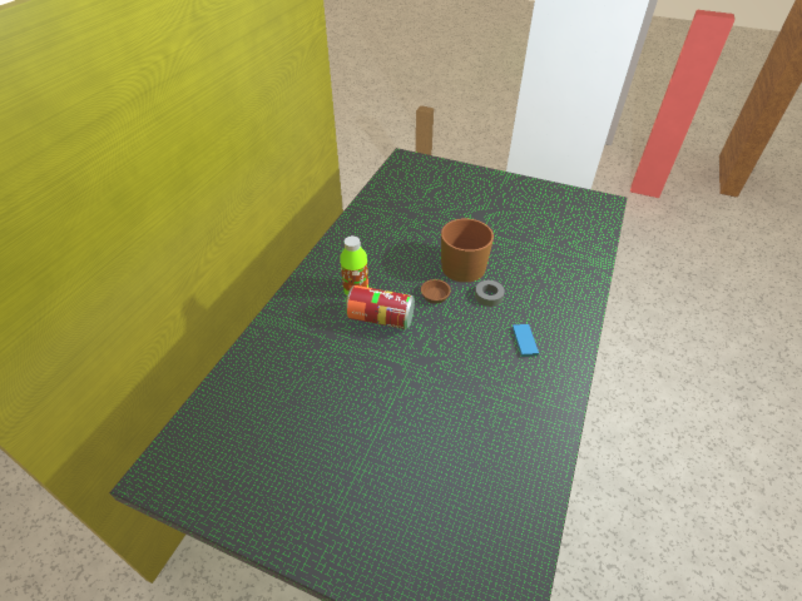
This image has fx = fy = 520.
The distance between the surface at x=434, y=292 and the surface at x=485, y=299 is 0.11 metres.
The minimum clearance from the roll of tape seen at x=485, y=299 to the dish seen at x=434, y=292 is 0.05 metres.
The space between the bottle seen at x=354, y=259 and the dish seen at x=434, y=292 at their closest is 0.11 metres.
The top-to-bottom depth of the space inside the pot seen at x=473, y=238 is 0.09 metres.
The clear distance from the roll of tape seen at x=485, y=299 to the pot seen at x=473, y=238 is 0.02 metres.
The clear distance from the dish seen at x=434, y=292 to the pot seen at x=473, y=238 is 0.03 metres.
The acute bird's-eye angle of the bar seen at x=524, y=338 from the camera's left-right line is 85 deg.
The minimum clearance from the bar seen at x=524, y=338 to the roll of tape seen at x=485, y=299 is 0.06 metres.
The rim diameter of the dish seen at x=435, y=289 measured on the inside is 0.05 metres.
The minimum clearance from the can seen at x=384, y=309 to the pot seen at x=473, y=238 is 0.12 metres.
